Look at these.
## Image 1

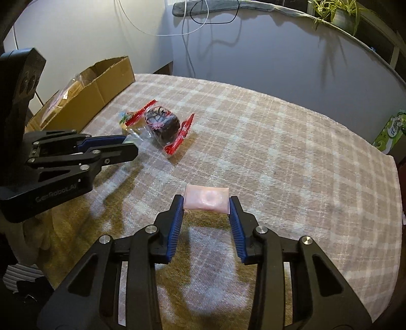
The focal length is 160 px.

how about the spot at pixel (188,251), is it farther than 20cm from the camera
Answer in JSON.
{"result": false}
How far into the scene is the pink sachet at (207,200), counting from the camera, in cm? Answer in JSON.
{"result_cm": 11.7}
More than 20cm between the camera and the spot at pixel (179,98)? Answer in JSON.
{"result": true}
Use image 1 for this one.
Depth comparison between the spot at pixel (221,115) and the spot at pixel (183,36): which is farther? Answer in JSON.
{"result": "spot at pixel (183,36)"}
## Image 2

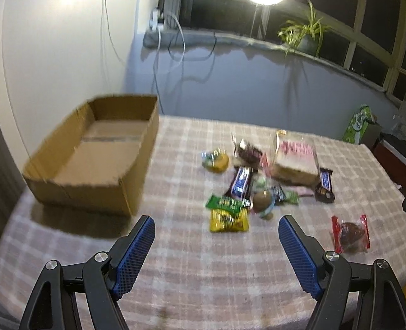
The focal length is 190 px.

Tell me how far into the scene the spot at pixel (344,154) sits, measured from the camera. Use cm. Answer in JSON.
{"result_cm": 39.3}
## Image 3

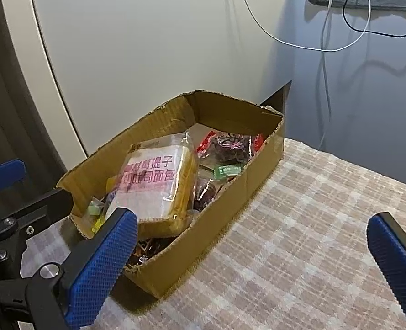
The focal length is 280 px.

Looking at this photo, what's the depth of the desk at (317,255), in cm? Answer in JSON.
{"result_cm": 25.8}
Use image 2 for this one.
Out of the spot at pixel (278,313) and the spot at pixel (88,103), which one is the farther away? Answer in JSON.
{"result": "spot at pixel (88,103)"}
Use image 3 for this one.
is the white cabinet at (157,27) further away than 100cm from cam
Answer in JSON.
{"result": false}
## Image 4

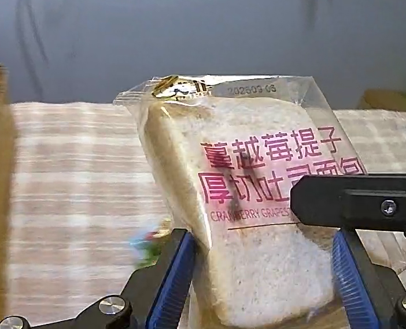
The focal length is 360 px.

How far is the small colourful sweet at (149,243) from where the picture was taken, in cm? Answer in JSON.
{"result_cm": 21.2}
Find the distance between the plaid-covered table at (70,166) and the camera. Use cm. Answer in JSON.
{"result_cm": 26.3}
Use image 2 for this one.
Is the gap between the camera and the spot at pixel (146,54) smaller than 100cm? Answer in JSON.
{"result": true}
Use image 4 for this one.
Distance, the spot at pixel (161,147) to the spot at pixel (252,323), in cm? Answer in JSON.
{"result_cm": 7.3}
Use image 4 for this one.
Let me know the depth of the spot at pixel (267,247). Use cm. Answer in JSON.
{"result_cm": 11.7}
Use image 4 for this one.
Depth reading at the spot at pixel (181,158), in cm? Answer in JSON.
{"result_cm": 13.2}
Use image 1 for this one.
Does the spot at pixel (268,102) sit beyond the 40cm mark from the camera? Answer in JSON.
{"result": false}
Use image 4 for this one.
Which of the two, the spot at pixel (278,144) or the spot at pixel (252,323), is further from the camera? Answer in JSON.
{"result": "spot at pixel (278,144)"}
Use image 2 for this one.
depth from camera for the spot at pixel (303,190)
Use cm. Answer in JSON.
{"result_cm": 27.9}
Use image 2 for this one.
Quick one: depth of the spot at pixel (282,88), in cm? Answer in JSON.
{"result_cm": 75.7}
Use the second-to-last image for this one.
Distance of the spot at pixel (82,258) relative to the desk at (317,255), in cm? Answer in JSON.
{"result_cm": 24.1}
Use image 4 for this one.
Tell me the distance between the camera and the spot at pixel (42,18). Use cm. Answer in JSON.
{"result_cm": 62.4}
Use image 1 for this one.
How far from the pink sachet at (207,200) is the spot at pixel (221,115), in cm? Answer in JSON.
{"result_cm": 13.0}
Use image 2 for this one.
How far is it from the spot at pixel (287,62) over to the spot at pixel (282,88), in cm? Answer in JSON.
{"result_cm": 12.5}
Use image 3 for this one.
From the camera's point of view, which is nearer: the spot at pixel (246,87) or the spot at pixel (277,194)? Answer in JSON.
{"result": "spot at pixel (277,194)"}
